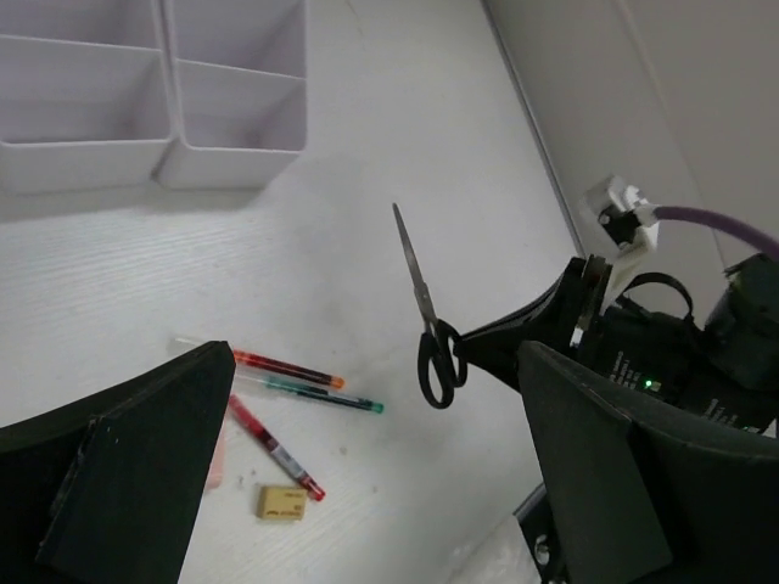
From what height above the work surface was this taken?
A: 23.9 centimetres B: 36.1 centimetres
B
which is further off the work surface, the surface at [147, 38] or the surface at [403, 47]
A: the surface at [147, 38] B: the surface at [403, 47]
A
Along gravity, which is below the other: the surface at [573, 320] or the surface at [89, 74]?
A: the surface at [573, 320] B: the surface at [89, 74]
B
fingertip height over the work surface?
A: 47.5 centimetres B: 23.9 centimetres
B
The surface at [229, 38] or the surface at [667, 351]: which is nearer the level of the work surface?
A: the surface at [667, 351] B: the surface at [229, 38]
B
